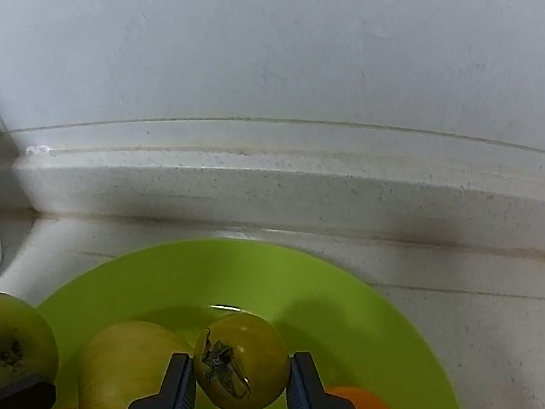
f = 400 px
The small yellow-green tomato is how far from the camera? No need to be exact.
about 11 cm
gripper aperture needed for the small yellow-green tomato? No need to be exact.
about 3 cm
